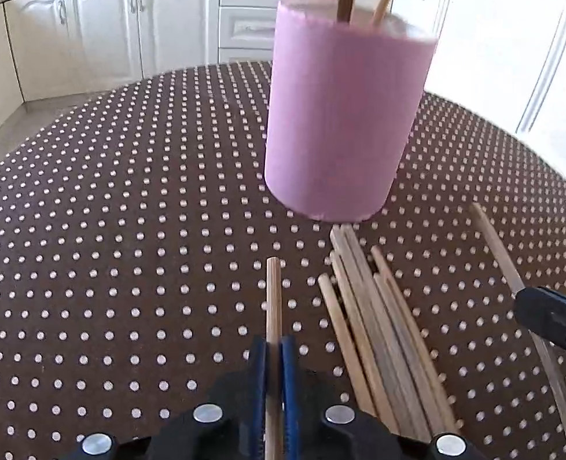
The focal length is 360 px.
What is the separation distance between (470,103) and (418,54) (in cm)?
53.3

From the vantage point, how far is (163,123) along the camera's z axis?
0.26m

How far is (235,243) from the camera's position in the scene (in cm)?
19.0

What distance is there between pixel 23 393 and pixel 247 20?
171.4 cm

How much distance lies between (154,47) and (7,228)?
169.3cm

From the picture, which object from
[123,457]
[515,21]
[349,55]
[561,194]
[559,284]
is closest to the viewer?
[123,457]

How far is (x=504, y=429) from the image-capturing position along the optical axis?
0.12 metres

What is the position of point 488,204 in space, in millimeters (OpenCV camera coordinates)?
(153, -22, 237)

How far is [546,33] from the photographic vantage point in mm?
348

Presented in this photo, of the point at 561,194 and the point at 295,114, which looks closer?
the point at 295,114

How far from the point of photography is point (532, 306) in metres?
0.12

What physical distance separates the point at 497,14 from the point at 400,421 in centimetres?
62.4

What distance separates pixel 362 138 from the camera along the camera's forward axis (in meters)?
0.15

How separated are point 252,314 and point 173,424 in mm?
100

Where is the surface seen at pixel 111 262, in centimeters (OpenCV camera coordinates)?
(-8.9, 1.6, 17.3)

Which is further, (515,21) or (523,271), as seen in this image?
(515,21)

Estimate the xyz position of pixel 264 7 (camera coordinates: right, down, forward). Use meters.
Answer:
(-0.077, -1.029, 1.427)

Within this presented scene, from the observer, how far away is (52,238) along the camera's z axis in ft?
0.57

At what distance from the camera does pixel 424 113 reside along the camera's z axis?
1.084 ft

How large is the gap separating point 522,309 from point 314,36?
0.14 m

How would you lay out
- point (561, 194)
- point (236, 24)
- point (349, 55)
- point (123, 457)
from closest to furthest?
point (123, 457) → point (349, 55) → point (561, 194) → point (236, 24)

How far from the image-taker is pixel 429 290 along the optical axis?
177 millimetres

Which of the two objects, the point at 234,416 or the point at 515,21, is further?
the point at 515,21
